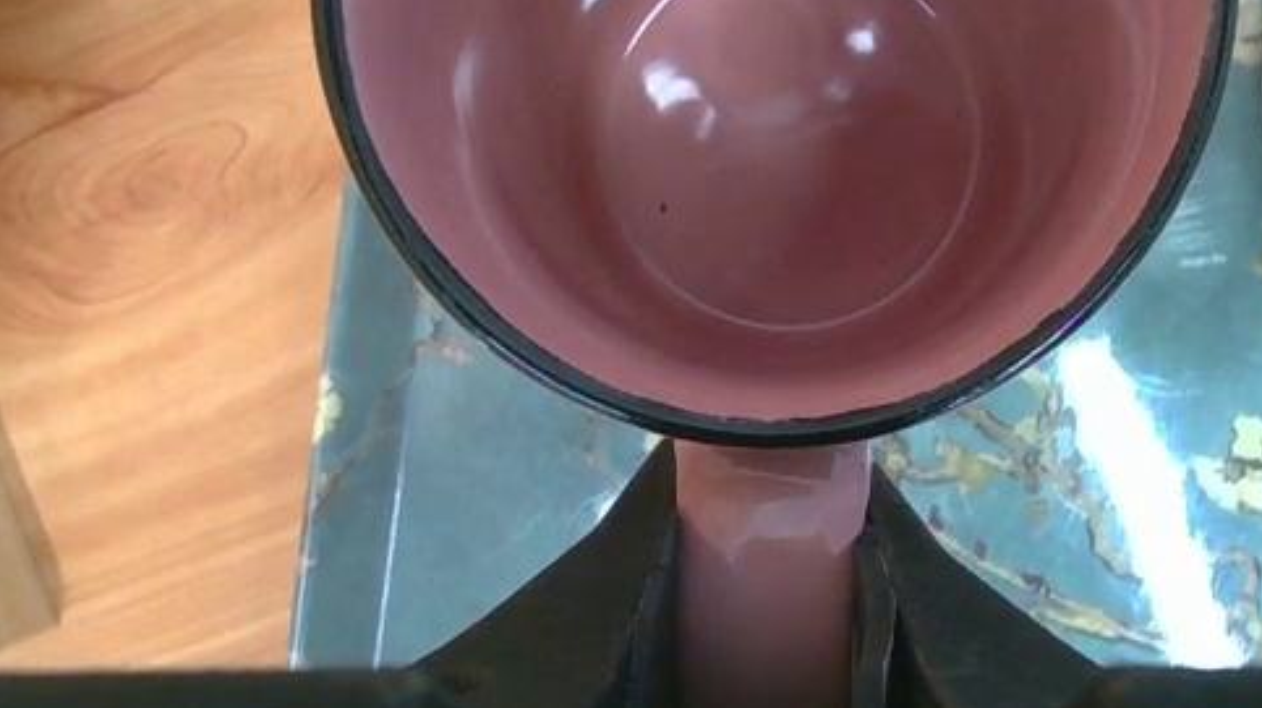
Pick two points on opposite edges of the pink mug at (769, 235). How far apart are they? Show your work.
True size ≈ 6.3 cm
Endpoints: (390, 235), (1156, 235)
Size in pixels = 1156 − 390 = 766 px
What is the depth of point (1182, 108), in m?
0.10
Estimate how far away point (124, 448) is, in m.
0.23
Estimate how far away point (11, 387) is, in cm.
22.8
